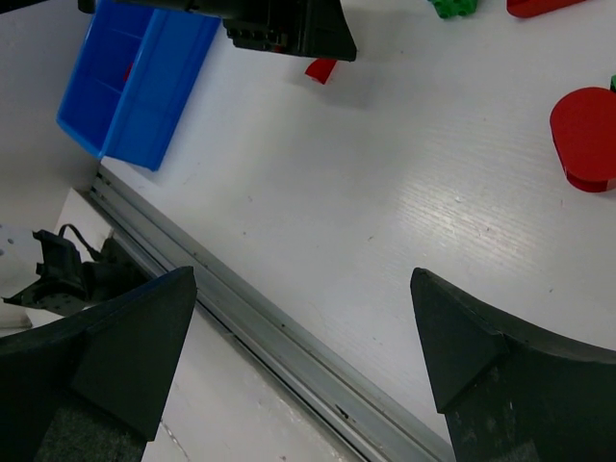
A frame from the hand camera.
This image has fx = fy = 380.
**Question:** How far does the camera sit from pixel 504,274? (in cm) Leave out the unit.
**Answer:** 27.7

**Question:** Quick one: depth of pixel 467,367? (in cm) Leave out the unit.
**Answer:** 9.5

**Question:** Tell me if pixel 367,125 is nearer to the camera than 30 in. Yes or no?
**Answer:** yes

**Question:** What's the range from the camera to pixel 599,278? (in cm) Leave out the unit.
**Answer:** 24.4

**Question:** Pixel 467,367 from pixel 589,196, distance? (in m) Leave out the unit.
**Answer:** 0.225

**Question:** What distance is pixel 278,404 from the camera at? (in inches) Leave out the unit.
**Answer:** 14.4

